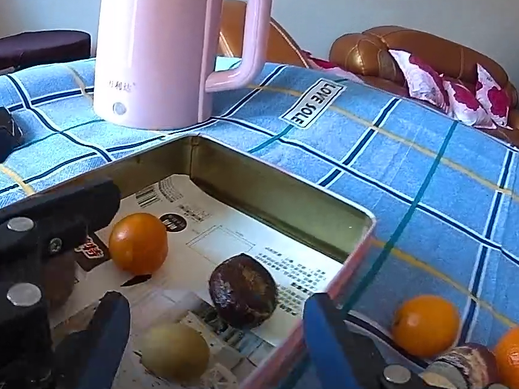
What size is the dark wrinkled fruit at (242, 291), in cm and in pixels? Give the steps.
Actual size ≈ 3.6 cm
Opposite edges: (224, 261), (261, 324)
Size in pixels = √((261 - 224)² + (324 - 261)²) = 73 px
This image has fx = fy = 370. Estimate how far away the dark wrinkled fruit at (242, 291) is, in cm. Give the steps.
Depth = focal length · actual size / size in pixels = 370 · 3.6 / 73 = 18.2 cm
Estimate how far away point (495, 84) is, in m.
2.256
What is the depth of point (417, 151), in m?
0.341
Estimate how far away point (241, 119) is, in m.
0.409
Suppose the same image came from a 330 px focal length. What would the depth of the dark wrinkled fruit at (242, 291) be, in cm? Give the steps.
Depth = focal length · actual size / size in pixels = 330 · 3.6 / 73 = 16.3 cm
